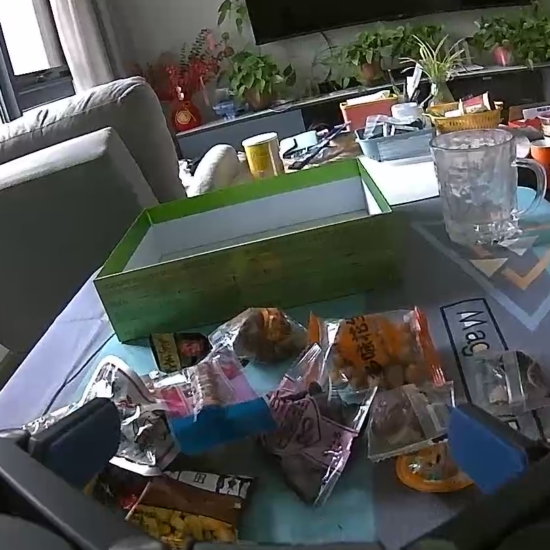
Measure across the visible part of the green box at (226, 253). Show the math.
Real span ≈ 26.3 cm
Edges: (95, 283), (395, 216)
Apparent span = √((395 - 95)² + (283 - 216)²) = 307 px
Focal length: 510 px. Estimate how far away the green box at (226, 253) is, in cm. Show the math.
Depth = focal length × real span / apparent span = 510 × 26.3 / 307 = 43.7 cm
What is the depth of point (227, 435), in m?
0.256
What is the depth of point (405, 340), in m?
0.315
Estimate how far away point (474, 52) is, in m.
2.391
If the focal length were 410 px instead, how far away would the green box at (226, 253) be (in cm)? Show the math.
Depth = focal length × real span / apparent span = 410 × 26.3 / 307 = 35.1 cm
